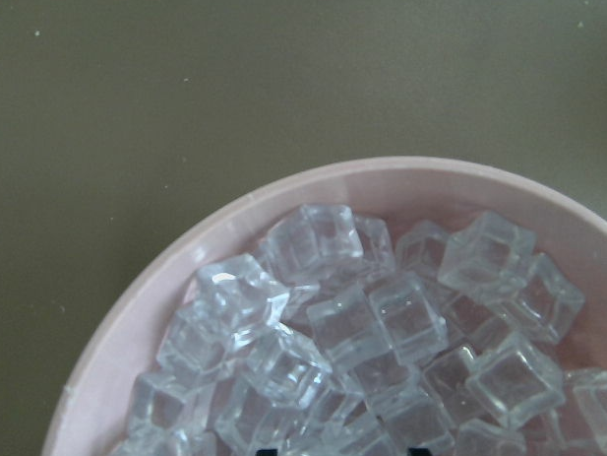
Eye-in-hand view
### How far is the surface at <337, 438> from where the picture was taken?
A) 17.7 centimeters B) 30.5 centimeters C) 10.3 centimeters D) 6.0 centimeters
A

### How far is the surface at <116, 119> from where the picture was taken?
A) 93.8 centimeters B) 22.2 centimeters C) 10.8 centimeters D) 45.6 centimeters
B

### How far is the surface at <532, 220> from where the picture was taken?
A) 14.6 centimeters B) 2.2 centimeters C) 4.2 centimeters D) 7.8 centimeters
A

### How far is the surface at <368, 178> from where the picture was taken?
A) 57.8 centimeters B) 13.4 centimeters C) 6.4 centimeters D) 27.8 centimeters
B

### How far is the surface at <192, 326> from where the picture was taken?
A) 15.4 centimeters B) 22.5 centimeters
A

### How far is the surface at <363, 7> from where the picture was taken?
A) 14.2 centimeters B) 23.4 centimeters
B

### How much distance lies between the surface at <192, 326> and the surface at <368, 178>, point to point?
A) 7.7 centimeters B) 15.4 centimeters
A

